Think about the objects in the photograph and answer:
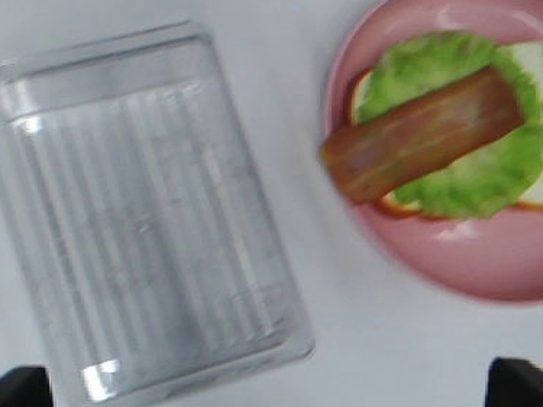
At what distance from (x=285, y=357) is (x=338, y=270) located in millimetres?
61

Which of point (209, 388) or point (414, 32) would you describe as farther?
point (414, 32)

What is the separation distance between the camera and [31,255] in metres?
0.406

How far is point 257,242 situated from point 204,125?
0.078 meters

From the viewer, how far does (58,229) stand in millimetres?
410

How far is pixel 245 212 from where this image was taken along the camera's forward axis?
42.7cm

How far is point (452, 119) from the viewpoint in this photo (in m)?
0.417

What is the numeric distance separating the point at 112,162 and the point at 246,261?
0.323 feet

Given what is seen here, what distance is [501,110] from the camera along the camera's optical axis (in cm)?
42.4

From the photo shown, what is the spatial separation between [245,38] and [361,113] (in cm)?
9.0

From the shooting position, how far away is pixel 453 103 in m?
0.419

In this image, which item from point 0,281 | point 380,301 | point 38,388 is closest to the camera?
point 38,388

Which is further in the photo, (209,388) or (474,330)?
(474,330)

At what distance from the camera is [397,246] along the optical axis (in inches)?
16.93

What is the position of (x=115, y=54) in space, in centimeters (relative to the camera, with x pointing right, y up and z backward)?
(-8.4, 8.0, -38.5)

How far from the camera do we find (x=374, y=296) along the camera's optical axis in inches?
16.96

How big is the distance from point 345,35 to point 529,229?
168 millimetres

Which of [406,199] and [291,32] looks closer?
[406,199]

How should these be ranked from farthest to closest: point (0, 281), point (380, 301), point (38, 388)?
point (380, 301), point (0, 281), point (38, 388)

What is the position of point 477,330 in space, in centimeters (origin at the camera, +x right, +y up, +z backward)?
(12.5, -7.8, -43.6)

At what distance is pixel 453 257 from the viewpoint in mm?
436

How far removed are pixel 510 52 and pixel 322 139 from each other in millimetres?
125

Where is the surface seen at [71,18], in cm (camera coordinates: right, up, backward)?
(-12.0, 11.1, -43.3)
